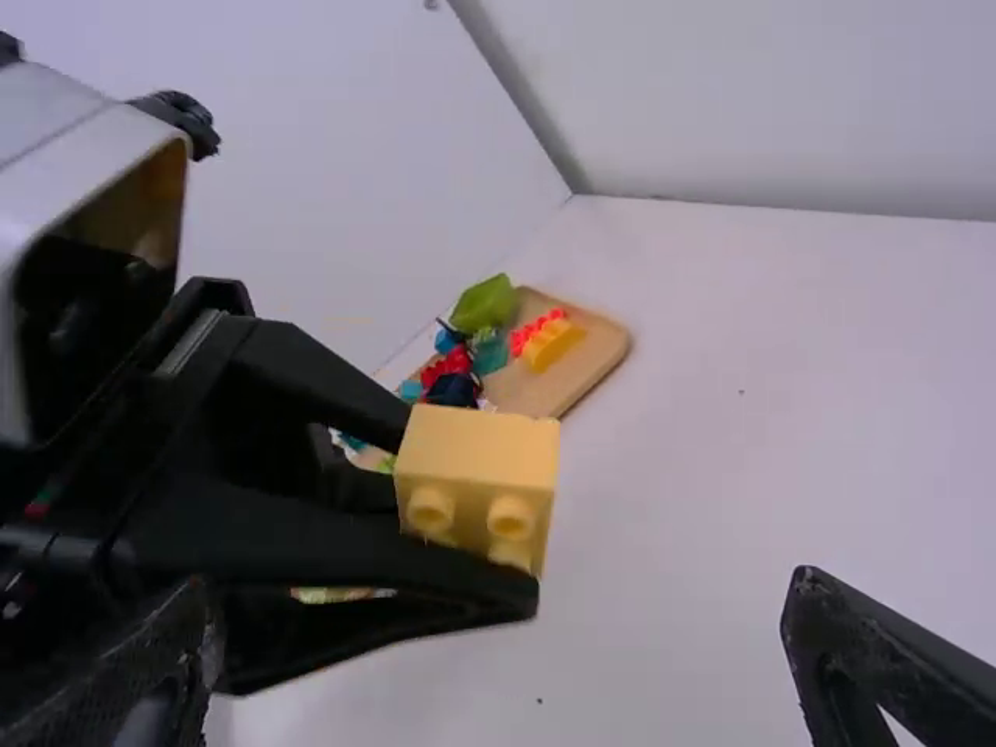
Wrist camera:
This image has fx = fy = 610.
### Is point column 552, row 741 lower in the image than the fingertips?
Yes.

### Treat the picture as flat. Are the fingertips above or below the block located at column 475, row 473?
Below.

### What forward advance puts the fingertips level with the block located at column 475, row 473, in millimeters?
30 mm.

